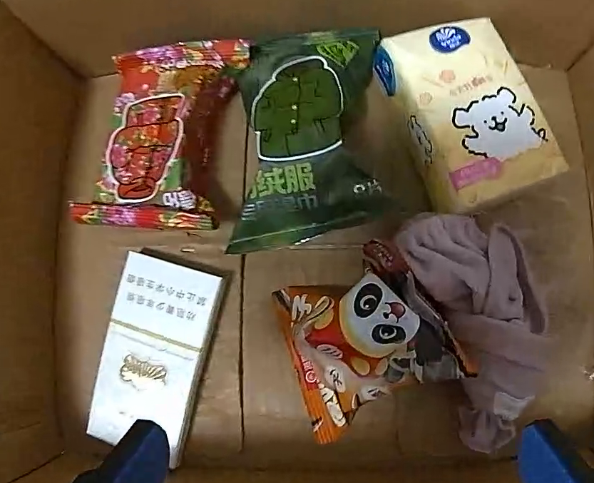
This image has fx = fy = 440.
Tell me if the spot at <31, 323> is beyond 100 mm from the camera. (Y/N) Y
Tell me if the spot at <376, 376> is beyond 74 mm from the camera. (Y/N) Y
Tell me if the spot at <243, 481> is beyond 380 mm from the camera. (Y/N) N
